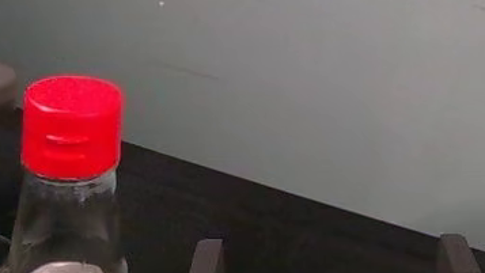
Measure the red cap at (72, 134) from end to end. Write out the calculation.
True span: about 3.2 cm
Edges: (72, 76), (72, 178)
Apparent span = 178 - 76 = 102 px
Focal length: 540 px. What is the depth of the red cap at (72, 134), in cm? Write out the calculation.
Depth = focal length * true span / apparent span = 540 * 3.2 / 102 = 16.9 cm
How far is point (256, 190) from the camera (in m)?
0.438
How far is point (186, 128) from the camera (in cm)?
80.4
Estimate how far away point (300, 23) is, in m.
0.716
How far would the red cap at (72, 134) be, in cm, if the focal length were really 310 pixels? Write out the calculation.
Depth = focal length * true span / apparent span = 310 * 3.2 / 102 = 9.7 cm
